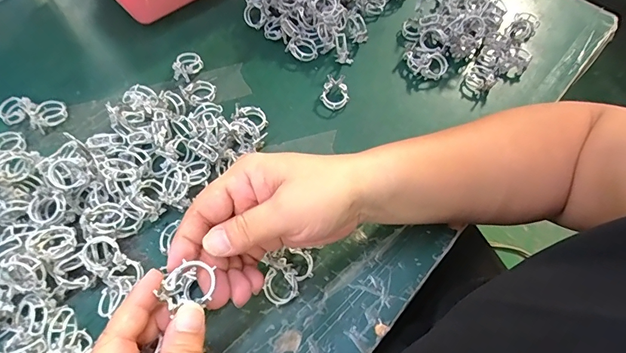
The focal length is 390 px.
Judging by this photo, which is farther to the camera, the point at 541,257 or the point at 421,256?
the point at 421,256

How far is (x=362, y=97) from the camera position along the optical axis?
0.389 m

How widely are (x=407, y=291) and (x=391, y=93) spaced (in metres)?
0.196

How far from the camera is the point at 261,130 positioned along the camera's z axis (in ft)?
1.216

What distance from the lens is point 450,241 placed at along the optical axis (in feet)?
1.063

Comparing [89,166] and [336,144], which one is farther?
[336,144]

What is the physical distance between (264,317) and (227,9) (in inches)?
13.35

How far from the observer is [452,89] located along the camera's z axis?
400 millimetres

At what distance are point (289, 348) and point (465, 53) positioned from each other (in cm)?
33.3

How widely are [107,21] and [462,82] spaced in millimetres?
396

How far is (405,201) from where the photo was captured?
0.259 meters

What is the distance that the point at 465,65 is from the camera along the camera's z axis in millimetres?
414

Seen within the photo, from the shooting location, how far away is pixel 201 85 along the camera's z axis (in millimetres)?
388

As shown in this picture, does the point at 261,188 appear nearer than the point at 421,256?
Yes

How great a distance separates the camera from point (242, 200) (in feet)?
0.755

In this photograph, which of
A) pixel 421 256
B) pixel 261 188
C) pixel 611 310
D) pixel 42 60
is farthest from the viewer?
pixel 42 60

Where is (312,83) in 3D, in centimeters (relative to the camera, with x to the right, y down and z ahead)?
(-0.1, -9.5, 40.1)

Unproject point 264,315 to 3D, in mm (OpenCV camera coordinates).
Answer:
(-36, 103, 291)

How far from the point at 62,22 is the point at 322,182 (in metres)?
0.399

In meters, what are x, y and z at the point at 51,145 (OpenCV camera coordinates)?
(-0.241, -0.029, 0.359)

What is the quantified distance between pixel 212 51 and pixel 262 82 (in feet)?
0.225

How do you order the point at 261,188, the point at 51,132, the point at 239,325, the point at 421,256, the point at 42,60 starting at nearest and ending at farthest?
1. the point at 261,188
2. the point at 239,325
3. the point at 421,256
4. the point at 51,132
5. the point at 42,60

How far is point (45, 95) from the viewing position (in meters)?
0.381
